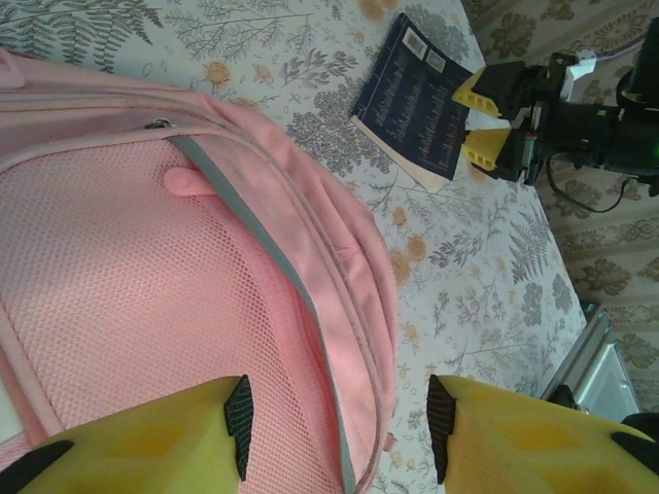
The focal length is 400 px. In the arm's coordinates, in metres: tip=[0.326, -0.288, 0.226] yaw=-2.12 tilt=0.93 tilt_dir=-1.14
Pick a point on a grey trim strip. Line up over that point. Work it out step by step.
Grey trim strip: pixel (186, 144)
Going straight down, the gripper lands at: (193, 380)
Offset right in the image ≈ -0.016 m
Offset up in the image ≈ 0.106 m
Image right, in the arm's axes = (cos(yaw), sin(yaw)) = (cos(-2.12), sin(-2.12)) = (-0.522, -0.853)
Image up, in the arm's axes = (-sin(yaw), cos(yaw)) = (0.853, -0.522)
Move = offset right × image right + offset up × image up = -0.016 × (-0.522, -0.853) + 0.106 × (0.853, -0.522) = (0.099, -0.042) m
New position = tip + move = (0.326, -0.288) + (0.099, -0.042) = (0.425, -0.330) m
Length of the move = √(0.099² + (-0.042)²) = 0.108 m
Lined up to begin with (within 0.02 m)? 0.108 ≥ 0.02, so no
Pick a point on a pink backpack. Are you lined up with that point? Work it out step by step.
Pink backpack: pixel (181, 251)
Going straight down, the gripper lands at: (193, 380)
Offset right in the image ≈ -0.013 m
Offset up in the image ≈ 0.055 m
Image right, in the arm's axes = (cos(yaw), sin(yaw)) = (cos(-2.12), sin(-2.12)) = (-0.522, -0.853)
Image up, in the arm's axes = (-sin(yaw), cos(yaw)) = (0.853, -0.522)
Move = offset right × image right + offset up × image up = -0.013 × (-0.522, -0.853) + 0.055 × (0.853, -0.522) = (0.054, -0.018) m
New position = tip + move = (0.326, -0.288) + (0.054, -0.018) = (0.380, -0.306) m
Length of the move = √(0.054² + (-0.018)²) = 0.057 m
Lined up (within 0.02 m)? 0.057 ≥ 0.02, so no
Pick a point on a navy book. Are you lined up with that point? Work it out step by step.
Navy book: pixel (406, 110)
Going straight down, the gripper lands at: (193, 380)
Offset right in the image ≈ 0.237 m
Offset up in the image ≈ 0.276 m
Image right, in the arm's axes = (cos(yaw), sin(yaw)) = (cos(-2.12), sin(-2.12)) = (-0.522, -0.853)
Image up, in the arm's axes = (-sin(yaw), cos(yaw)) = (0.853, -0.522)
Move = offset right × image right + offset up × image up = 0.237 × (-0.522, -0.853) + 0.276 × (0.853, -0.522) = (0.112, -0.346) m
New position = tip + move = (0.326, -0.288) + (0.112, -0.346) = (0.438, -0.634) m
Length of the move = √(0.112² + (-0.346)²) = 0.364 m
Lined up (within 0.02 m)? 0.364 ≥ 0.02, so no
